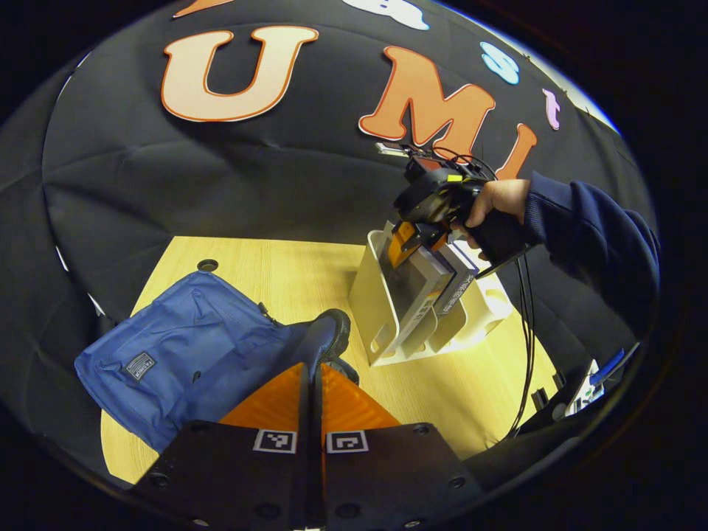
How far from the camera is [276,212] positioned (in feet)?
1.976

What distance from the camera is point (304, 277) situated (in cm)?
58.9

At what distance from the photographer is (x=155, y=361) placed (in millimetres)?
204

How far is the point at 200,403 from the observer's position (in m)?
0.193

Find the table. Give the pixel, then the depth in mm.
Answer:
(277, 276), 563 mm

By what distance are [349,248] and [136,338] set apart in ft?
2.102

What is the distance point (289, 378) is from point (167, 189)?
602 millimetres

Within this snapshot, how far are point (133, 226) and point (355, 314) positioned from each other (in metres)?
0.659

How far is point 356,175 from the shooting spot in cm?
57.3

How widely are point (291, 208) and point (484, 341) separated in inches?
26.98

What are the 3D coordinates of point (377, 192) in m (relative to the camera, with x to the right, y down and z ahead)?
(0.074, -0.229, 0.631)

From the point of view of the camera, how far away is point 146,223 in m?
0.453

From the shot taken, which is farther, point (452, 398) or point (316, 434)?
point (452, 398)

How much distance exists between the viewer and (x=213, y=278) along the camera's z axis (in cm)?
35.3

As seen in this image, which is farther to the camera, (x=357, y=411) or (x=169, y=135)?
(x=169, y=135)

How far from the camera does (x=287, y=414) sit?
7.9 centimetres

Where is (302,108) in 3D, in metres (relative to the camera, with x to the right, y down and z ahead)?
(-0.086, -0.387, 0.393)

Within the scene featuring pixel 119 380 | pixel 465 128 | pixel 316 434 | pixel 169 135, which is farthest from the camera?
pixel 465 128
